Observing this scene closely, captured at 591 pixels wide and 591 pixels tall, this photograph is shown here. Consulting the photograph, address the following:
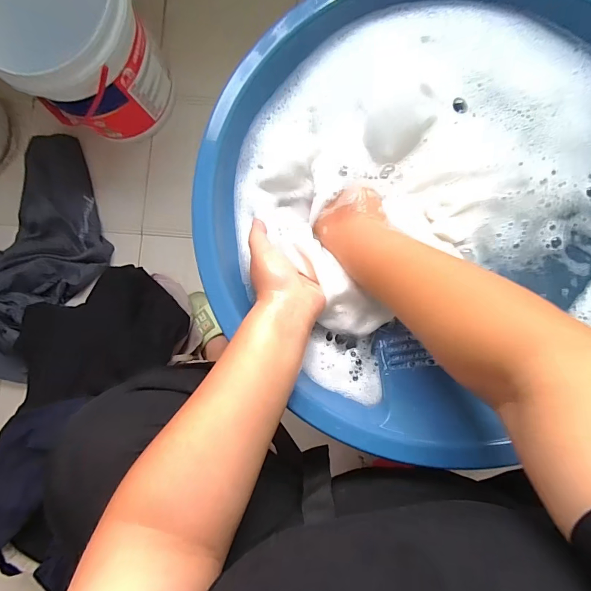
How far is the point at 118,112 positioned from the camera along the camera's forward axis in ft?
2.490

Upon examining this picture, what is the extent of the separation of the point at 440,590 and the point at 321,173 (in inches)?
14.45

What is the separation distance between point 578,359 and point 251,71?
0.379 metres

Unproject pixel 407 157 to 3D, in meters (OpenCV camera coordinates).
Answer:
(0.121, -0.148, 0.397)

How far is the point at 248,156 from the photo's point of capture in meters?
0.417

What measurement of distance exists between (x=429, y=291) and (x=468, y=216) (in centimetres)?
15.1

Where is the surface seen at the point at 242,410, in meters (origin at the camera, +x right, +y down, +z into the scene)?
(-0.042, 0.090, 0.286)

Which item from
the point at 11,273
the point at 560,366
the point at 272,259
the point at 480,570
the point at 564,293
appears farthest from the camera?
the point at 11,273

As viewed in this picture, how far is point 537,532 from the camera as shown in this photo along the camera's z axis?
0.193 meters

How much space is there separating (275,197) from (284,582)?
1.150 ft

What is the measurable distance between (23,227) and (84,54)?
0.439 metres

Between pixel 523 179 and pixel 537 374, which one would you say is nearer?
pixel 537 374

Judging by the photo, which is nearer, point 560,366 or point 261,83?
point 560,366

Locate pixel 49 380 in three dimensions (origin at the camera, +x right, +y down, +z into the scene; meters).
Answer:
(-0.412, 0.142, 0.615)

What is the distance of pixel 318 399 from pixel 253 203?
0.226 m

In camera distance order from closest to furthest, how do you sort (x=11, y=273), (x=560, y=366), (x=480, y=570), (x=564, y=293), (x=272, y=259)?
(x=480, y=570) < (x=560, y=366) < (x=272, y=259) < (x=564, y=293) < (x=11, y=273)

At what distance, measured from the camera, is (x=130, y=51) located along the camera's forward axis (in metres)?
0.665

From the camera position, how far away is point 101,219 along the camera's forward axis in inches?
33.14

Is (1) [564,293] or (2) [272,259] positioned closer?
(2) [272,259]

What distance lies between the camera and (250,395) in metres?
0.292

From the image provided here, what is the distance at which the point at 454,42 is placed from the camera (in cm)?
39.3

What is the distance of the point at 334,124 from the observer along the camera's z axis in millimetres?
409

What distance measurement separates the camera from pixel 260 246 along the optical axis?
1.151 ft
